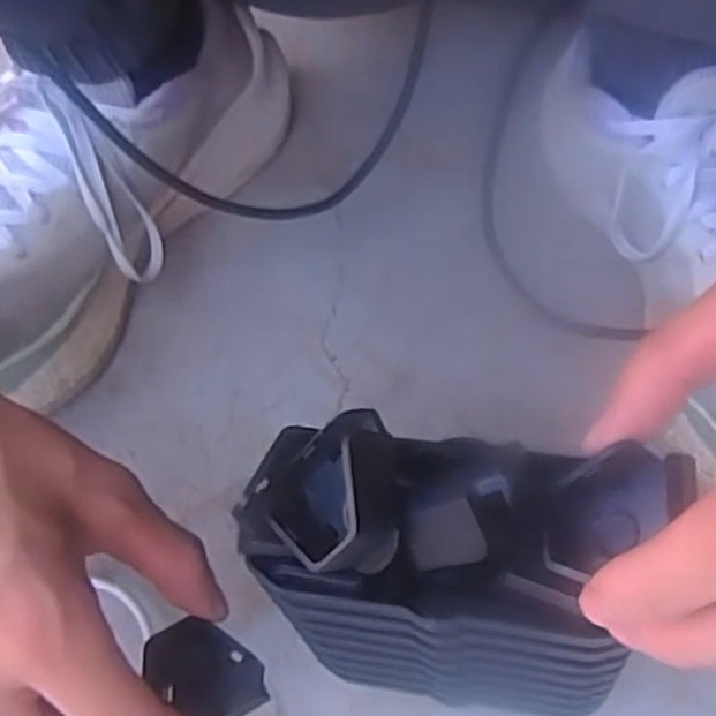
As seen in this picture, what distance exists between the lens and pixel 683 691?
31.3cm

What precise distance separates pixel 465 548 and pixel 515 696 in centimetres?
11.0

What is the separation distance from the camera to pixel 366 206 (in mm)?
472

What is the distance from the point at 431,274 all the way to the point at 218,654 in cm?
22.7

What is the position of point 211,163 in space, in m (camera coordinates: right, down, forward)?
(-0.073, -0.097, 0.470)

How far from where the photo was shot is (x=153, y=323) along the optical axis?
451 millimetres

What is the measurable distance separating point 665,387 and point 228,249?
31.3 centimetres

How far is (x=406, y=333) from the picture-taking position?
16.73 inches

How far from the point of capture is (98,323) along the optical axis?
431mm

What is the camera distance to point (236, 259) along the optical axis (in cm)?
46.7

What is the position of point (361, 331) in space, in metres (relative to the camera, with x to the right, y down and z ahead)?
(0.004, -0.011, 0.432)

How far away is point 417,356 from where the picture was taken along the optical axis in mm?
416

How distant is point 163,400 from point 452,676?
0.715ft

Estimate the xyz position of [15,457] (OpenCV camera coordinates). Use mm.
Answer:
(-90, 28, 235)

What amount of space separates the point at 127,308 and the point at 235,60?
13.8 centimetres

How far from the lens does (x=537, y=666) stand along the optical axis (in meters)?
0.241

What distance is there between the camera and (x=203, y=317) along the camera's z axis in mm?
450

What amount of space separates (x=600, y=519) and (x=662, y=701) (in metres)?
0.148
